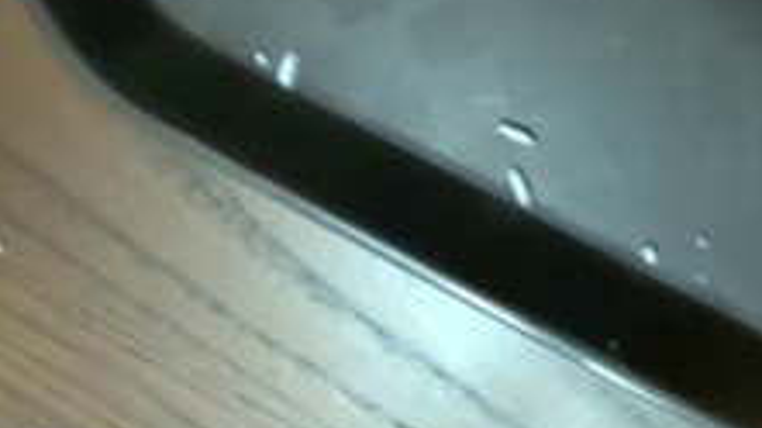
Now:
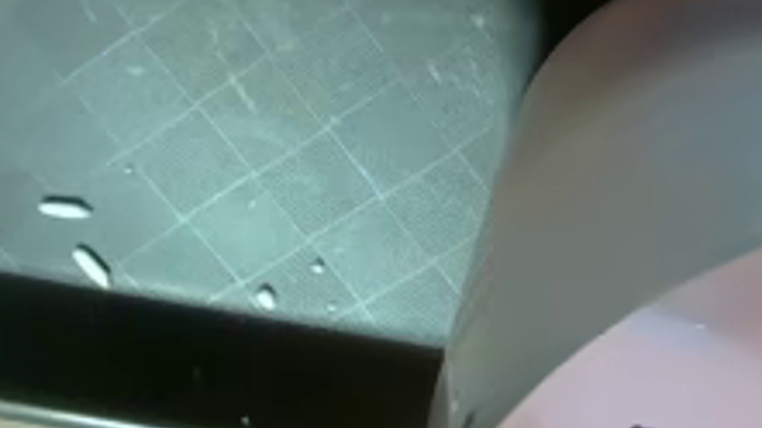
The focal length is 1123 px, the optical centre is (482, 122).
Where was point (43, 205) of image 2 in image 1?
[498, 125]
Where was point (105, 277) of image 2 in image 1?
[526, 198]
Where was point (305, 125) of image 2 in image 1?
[731, 123]
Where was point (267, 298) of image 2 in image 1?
[649, 253]
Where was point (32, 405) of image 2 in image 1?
[448, 279]
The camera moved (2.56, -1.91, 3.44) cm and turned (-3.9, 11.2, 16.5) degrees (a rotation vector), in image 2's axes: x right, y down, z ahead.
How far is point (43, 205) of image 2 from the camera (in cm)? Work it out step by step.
Same point in image 1: (498, 125)
Lens distortion: small
Corrected for the turn = (498, 125) rotated by (3.9, -11.2, -16.5) degrees = (268, 76)
Shift in x = 268 - 43 = 225 px
Pixels from centre = 268 - 482 = -214 px
Depth = (focal length * move right - pixels from centre * move ahead) / shift = (1123 * 2.56 - (-214) * 3.44) / 225 = (2874.88 - (-736.16)) / 225 = 3611.04 / 225 = 16.0 cm
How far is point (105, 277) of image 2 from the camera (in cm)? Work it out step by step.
Same point in image 1: (526, 198)
Lens distortion: small
Corrected for the turn = (526, 198) rotated by (3.9, -11.2, -16.5) degrees = (317, 139)
Shift in x = 317 - 105 = 212 px
Pixels from centre = 317 - 482 = -165 px
Depth = (focal length * move right - pixels from centre * move ahead) / shift = (1123 * 2.56 - (-165) * 3.44) / 212 = (2874.88 - (-567.6)) / 212 = 3442.48 / 212 = 16.2 cm
